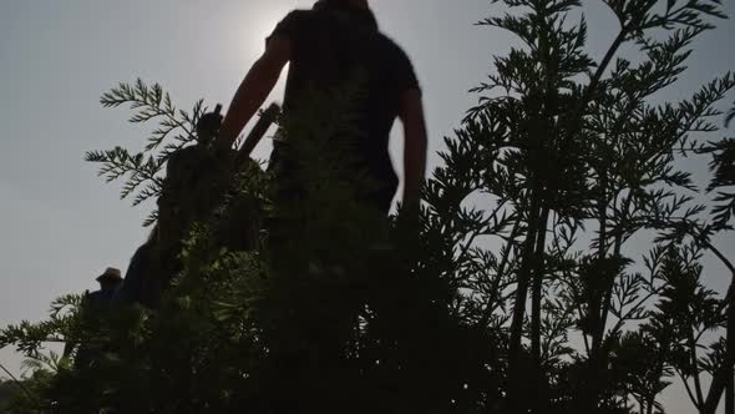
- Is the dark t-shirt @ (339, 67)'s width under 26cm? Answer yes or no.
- no
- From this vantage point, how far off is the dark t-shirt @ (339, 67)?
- 235.3cm
